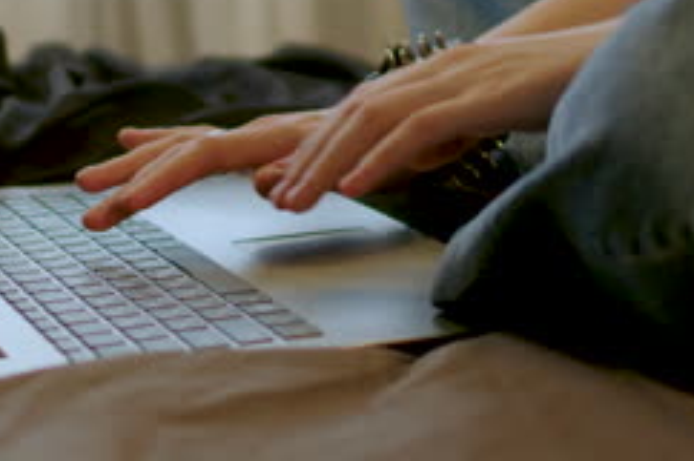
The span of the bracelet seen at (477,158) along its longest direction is 8.2 centimeters.
